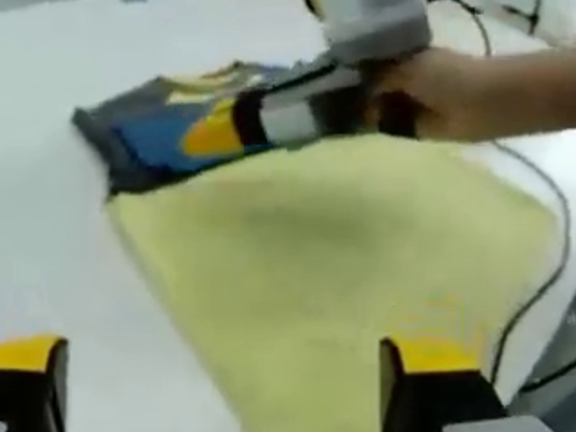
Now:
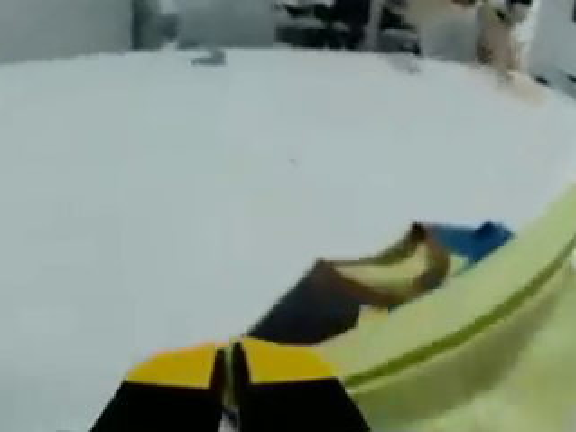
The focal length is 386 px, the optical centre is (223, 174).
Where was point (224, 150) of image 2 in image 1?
[128, 50]
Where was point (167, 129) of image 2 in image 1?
[89, 42]
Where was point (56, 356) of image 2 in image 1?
[0, 151]
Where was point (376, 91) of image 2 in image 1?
[276, 10]
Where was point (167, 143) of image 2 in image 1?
[87, 50]
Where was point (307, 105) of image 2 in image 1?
[206, 21]
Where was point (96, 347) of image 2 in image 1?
[23, 144]
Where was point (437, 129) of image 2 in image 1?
[320, 32]
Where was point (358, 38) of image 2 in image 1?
out of view
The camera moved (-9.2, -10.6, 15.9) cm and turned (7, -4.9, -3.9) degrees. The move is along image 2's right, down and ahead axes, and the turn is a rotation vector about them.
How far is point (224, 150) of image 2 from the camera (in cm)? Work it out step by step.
Same point in image 1: (128, 50)
Lens distortion: too large to triangulate
Estimated depth ≈ 45.8 cm
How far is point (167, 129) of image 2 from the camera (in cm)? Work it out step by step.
Same point in image 1: (89, 42)
Lens distortion: too large to triangulate
Estimated depth ≈ 50.0 cm
